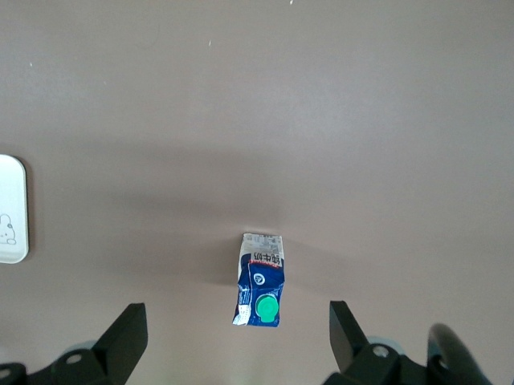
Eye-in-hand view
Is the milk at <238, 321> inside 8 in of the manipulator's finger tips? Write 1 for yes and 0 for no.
0
